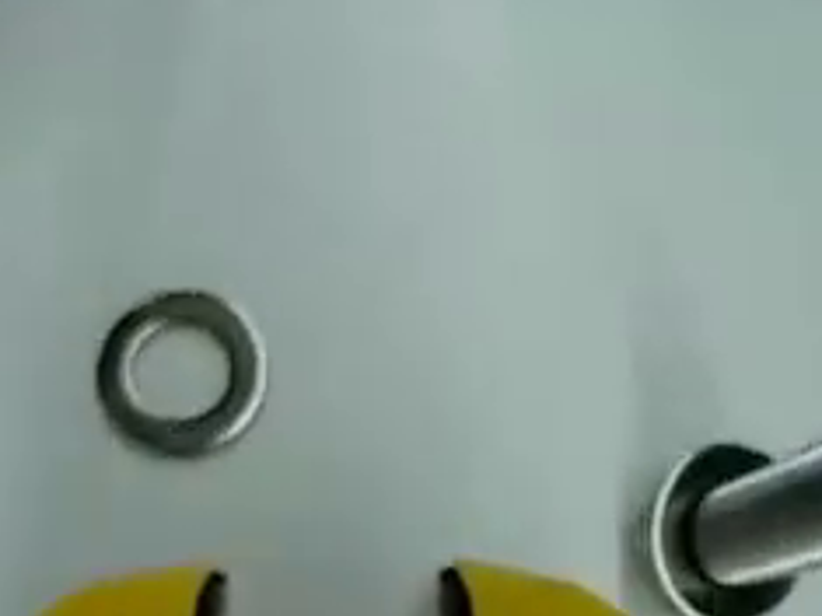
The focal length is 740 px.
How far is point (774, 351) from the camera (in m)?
0.146
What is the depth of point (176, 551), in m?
0.134
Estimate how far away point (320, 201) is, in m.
0.171
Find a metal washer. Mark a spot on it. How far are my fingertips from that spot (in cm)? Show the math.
Where the fingertips would meet: at (327, 587), depth ≈ 12.5 cm
Metal washer: at (183, 309), depth ≈ 15.7 cm
Forward = object depth - fingertip depth = 15.7 - 12.5 = 3.2 cm
Right of the fingertips ≈ -3.0 cm
Down from the fingertips ≈ -4.9 cm
Straight-line distance = √(forward² + right² + down²) = √(3.2² + (-3.0)² + (-4.9)²) = 6.6 cm
